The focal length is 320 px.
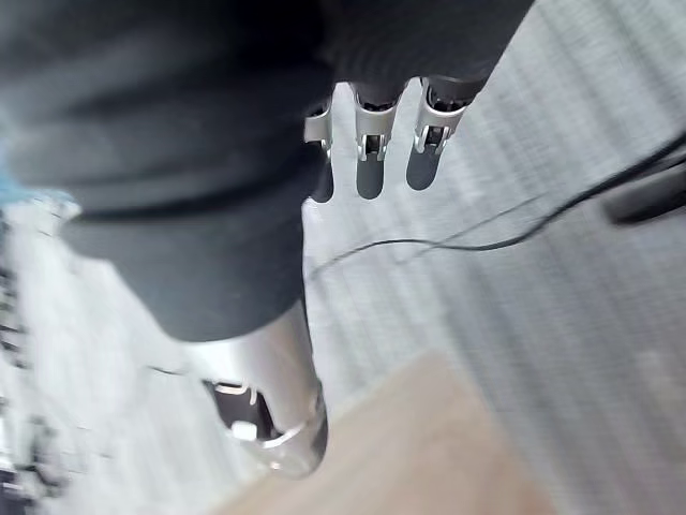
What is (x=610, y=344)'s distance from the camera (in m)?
0.496

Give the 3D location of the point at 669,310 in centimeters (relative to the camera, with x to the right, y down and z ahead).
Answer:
(47.6, 5.7, 45.3)

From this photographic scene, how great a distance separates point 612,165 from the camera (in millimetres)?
479

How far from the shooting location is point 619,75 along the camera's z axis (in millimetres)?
466

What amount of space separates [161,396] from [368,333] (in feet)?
2.930

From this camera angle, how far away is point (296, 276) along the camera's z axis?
0.069 metres

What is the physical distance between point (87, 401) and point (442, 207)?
1.693 metres

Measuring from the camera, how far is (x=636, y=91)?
0.456m

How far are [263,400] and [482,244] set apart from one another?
1.955 ft

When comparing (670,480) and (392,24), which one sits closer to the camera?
(392,24)

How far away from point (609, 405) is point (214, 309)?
66.0cm

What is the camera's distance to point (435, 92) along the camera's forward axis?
115 mm

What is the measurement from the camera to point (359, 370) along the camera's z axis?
0.784 m

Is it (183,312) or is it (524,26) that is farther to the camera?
(524,26)

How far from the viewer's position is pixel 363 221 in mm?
744

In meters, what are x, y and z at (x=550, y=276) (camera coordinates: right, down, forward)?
(0.358, 0.010, 0.537)

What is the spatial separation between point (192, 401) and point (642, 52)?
1.380 metres

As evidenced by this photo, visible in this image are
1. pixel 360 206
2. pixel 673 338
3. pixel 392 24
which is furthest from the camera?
pixel 360 206

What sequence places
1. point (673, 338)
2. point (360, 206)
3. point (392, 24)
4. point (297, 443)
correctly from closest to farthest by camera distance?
point (392, 24), point (297, 443), point (673, 338), point (360, 206)

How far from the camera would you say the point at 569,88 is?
503 mm

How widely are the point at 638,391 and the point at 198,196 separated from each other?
26.34 inches

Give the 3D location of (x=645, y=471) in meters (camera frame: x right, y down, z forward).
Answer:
(0.472, 0.304, 0.477)

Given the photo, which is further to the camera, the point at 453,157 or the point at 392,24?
the point at 453,157
